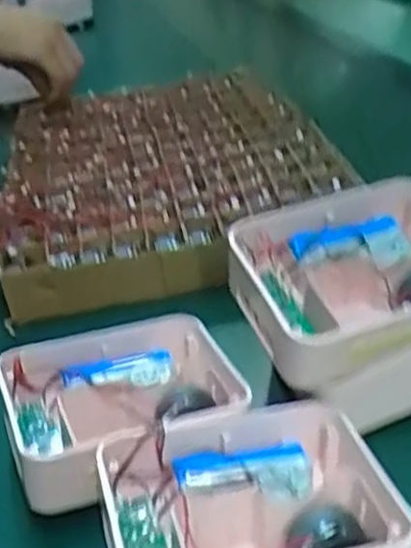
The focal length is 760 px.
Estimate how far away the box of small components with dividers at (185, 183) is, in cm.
71.0
